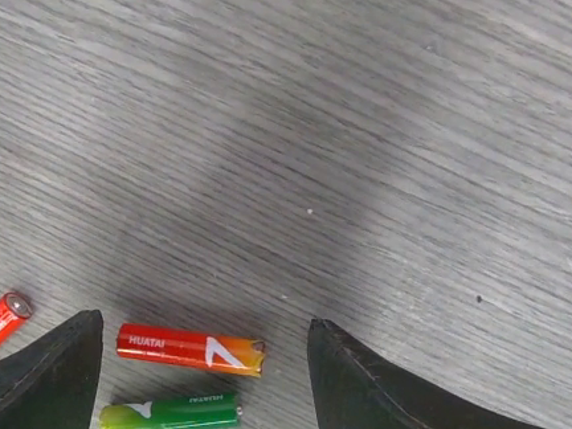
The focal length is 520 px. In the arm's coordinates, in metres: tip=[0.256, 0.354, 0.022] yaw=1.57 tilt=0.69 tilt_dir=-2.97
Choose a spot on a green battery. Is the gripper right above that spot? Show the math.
Green battery: at (203, 412)
Spot straight below the gripper: (202, 329)
Gap right in the picture ≈ 0.001 m
Gap up in the picture ≈ -0.025 m
Picture right, in the arm's axes = (cos(yaw), sin(yaw)) = (cos(1.57), sin(1.57)) = (0.001, 1.000)
Picture up, in the arm's axes = (-sin(yaw), cos(yaw)) = (-1.000, 0.001)
Move = gap right × picture right + gap up × picture up = 0.001 × (0.001, 1.000) + (-0.025) × (-1.000, 0.001) = (0.025, 0.001) m
New position = tip + move = (0.256, 0.354) + (0.025, 0.001) = (0.281, 0.355) m
Length of the move = √(0.025² + 0.001²) = 0.025 m
Lined up (within 0.02 m)? 0.025 ≥ 0.02, so no
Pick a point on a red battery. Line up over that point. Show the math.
Red battery: at (12, 310)
Spot straight below the gripper: (202, 329)
Gap right in the picture ≈ -0.056 m
Gap up in the picture ≈ 0.004 m
Picture right, in the arm's axes = (cos(yaw), sin(yaw)) = (cos(1.57), sin(1.57)) = (0.001, 1.000)
Picture up, in the arm's axes = (-sin(yaw), cos(yaw)) = (-1.000, 0.001)
Move = gap right × picture right + gap up × picture up = -0.056 × (0.001, 1.000) + 0.004 × (-1.000, 0.001) = (-0.004, -0.056) m
New position = tip + move = (0.256, 0.354) + (-0.004, -0.056) = (0.252, 0.298) m
Length of the move = √((-0.004)² + (-0.056)²) = 0.056 m
Lined up before the move (within 0.02 m)? 0.056 ≥ 0.02, so no
